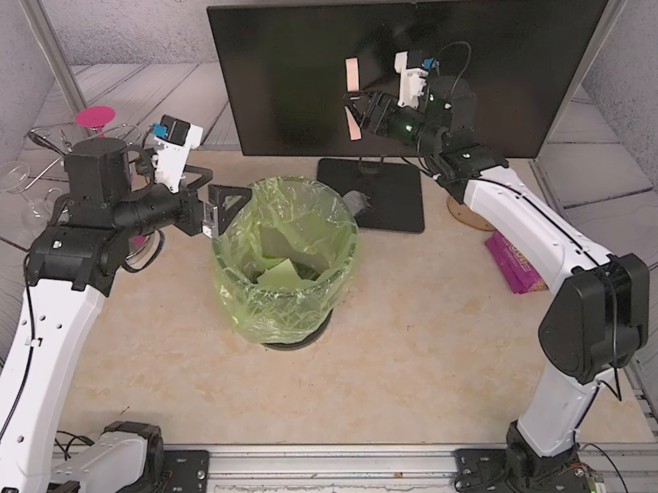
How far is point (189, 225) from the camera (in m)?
0.588
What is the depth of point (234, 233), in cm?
80.0
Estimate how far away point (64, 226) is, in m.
0.515
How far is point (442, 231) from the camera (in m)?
1.063
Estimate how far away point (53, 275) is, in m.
0.455
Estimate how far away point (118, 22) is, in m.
1.001
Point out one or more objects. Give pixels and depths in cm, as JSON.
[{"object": "tilted green sticky note", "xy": [283, 275], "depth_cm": 90.9}, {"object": "black monitor stand base", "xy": [392, 190], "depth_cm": 112.2}, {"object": "clear wine glass", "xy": [12, 176], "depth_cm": 80.3}, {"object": "green bag lined trash bin", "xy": [282, 259], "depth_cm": 91.7}]
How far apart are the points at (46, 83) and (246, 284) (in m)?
0.708
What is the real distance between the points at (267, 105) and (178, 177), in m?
0.644
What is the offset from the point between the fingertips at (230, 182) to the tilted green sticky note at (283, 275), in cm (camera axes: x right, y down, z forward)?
7.3, 18.3, 23.5
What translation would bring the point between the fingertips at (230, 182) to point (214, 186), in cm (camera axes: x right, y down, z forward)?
-0.8, 0.4, -9.6
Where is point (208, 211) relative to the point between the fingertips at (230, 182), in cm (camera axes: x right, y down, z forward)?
-1.7, 3.6, -8.9
